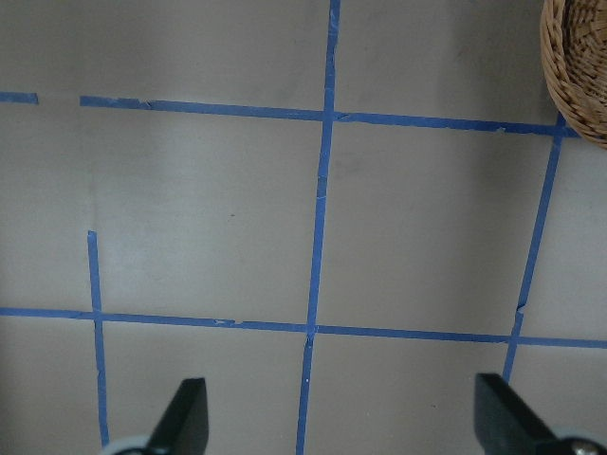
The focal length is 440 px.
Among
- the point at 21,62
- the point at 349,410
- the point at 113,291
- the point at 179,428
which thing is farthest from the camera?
the point at 349,410

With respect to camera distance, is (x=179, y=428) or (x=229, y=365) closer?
(x=179, y=428)

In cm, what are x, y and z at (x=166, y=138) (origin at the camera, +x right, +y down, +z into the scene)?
(-14.2, -9.1, 45.1)

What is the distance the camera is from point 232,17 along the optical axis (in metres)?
0.420

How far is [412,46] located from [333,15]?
0.081m

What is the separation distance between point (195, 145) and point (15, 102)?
185 millimetres

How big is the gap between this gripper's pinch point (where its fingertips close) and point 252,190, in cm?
32.6

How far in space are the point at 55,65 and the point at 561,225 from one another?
1.794 ft

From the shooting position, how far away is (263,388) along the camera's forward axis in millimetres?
530

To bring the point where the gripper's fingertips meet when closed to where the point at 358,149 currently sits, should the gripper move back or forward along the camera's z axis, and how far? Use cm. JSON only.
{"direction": "forward", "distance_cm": 29.2}

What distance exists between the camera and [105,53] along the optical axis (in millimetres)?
429

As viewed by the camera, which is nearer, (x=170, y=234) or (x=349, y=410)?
(x=170, y=234)

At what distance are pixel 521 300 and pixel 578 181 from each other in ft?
0.465

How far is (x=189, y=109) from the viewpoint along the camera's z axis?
0.443 meters

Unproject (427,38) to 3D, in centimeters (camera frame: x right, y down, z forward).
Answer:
(11.7, -18.2, 42.3)

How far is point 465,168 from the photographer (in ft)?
1.500

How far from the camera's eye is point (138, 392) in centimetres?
53.2

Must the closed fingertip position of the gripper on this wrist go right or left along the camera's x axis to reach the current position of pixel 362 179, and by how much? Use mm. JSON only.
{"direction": "right", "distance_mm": 48}

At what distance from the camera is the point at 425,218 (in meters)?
0.472

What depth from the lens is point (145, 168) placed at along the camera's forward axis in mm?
459

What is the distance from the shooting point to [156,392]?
1.746 ft

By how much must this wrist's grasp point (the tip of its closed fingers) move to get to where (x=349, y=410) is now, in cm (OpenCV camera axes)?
(4.2, 16.6, 37.8)

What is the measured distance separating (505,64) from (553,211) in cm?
16.3

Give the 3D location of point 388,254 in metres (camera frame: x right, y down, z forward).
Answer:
(0.091, 0.030, 0.483)

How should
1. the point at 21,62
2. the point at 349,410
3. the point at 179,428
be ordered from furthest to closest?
the point at 349,410
the point at 21,62
the point at 179,428

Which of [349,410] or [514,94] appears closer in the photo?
[514,94]

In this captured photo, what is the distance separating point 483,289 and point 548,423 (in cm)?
20.6
